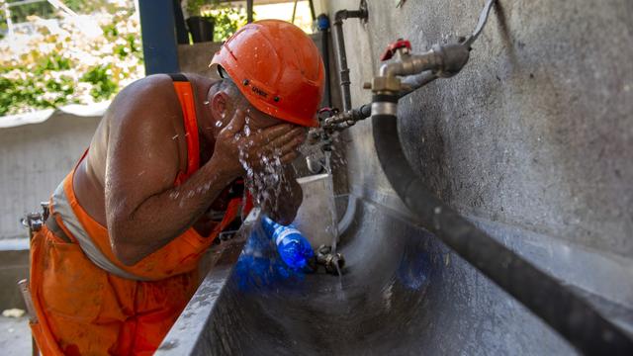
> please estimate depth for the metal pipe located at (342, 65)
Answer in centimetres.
approximately 200.0cm
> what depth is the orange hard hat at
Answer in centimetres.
approximately 112.3cm
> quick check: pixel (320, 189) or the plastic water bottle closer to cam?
the plastic water bottle
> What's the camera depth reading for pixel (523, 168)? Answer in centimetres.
approximately 81.9cm
